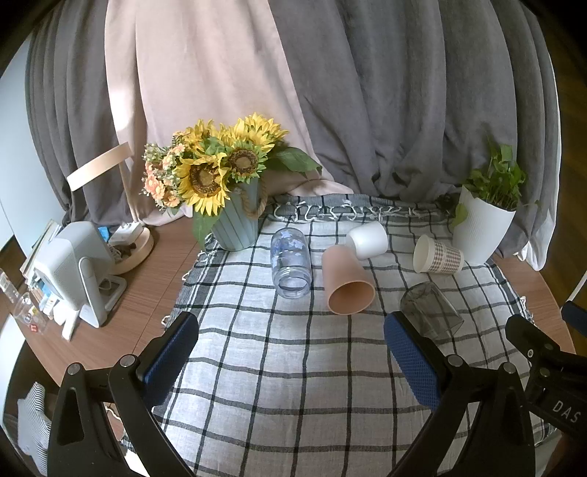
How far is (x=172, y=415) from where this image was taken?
0.21 meters

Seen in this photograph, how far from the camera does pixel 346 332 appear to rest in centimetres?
29.8

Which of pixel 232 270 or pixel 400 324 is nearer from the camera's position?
pixel 400 324

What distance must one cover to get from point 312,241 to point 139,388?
15.94 inches

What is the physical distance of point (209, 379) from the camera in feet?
0.84

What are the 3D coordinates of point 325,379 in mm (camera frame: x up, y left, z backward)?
(-174, -44, -251)

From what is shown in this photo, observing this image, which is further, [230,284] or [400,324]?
[230,284]

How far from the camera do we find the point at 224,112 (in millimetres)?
414

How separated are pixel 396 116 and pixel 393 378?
0.46 metres

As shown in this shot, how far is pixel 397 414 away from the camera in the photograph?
200mm

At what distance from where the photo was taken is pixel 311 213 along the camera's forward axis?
1.649 feet

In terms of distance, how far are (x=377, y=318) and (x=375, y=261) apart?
0.373 ft

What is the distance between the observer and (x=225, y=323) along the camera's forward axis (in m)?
0.32

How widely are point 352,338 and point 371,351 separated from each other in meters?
0.03

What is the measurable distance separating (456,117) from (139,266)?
0.81 metres

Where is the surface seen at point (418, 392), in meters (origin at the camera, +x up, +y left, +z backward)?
(-0.056, -0.048, -0.062)

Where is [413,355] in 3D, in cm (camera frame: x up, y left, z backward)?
(-4.3, -4.7, -7.1)

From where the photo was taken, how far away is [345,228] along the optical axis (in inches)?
17.98

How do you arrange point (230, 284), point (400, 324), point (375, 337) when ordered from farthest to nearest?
1. point (230, 284)
2. point (375, 337)
3. point (400, 324)

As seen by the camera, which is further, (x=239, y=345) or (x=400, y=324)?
(x=239, y=345)

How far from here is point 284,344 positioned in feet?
0.96

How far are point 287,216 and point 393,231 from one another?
23.4 centimetres

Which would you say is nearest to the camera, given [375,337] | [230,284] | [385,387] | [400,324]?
[400,324]
